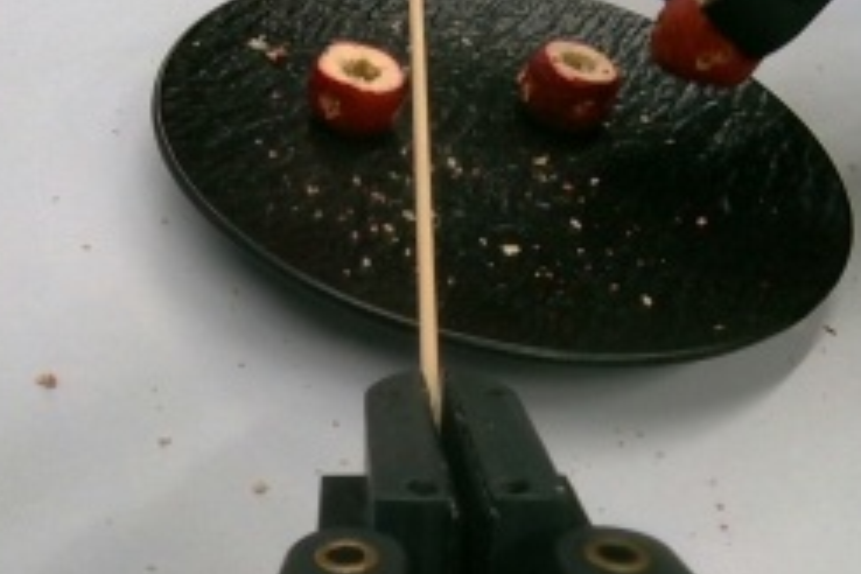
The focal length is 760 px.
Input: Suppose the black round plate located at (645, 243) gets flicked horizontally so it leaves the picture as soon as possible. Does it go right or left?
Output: right
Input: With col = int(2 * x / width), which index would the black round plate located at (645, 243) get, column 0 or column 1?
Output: column 1
